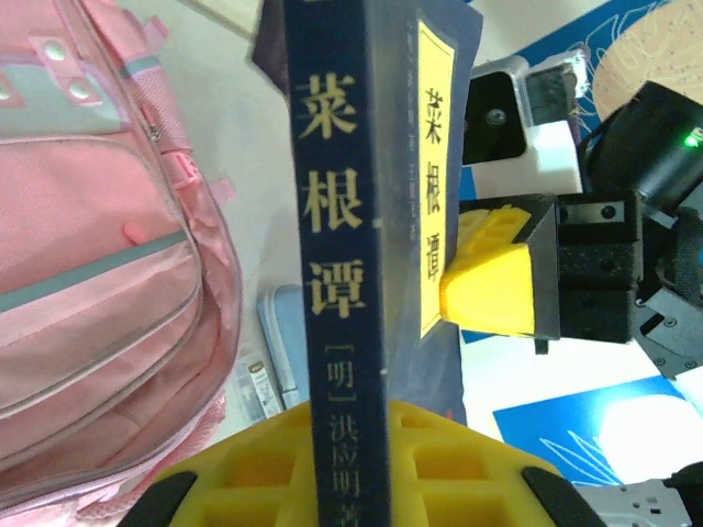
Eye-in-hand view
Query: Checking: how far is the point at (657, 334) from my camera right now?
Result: approximately 248 mm
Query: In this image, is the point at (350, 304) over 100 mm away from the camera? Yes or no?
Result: no
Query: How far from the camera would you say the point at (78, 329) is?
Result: approximately 267 mm
